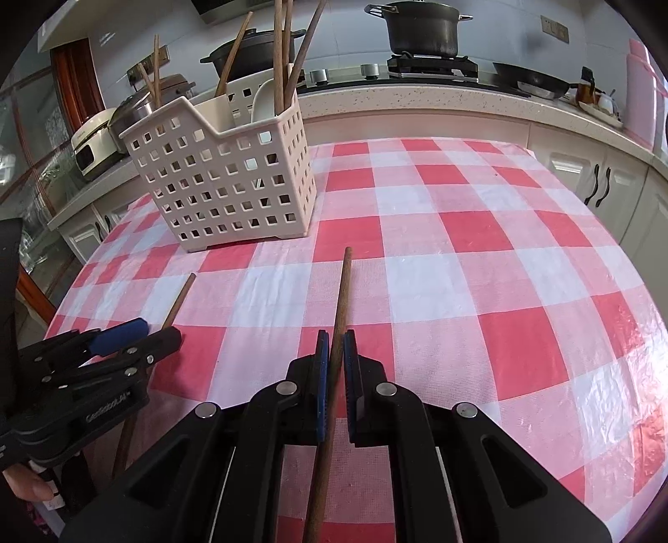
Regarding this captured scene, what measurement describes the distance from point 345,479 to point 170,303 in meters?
0.198

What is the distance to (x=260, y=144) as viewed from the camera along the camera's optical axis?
0.160 meters

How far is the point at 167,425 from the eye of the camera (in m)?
0.120

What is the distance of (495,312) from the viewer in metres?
0.143

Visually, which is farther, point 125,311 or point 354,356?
point 125,311

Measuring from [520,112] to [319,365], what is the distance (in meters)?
0.516

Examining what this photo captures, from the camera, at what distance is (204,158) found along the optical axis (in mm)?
167

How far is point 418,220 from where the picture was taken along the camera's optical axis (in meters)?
0.220

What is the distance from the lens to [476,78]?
0.424 metres

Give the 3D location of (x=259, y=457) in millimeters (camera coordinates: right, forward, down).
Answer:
(-19, 50, 45)

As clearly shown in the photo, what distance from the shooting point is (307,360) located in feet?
0.323

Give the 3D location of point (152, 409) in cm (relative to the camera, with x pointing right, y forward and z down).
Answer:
(-12.8, 12.7, 9.3)

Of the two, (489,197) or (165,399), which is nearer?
(165,399)

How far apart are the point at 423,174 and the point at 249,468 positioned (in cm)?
31.5

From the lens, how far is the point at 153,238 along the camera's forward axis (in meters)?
0.295

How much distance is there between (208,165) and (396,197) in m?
0.180

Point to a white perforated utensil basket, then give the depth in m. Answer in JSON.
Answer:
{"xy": [225, 175], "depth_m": 0.179}

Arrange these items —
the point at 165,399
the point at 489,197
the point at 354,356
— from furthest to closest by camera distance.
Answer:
1. the point at 489,197
2. the point at 165,399
3. the point at 354,356
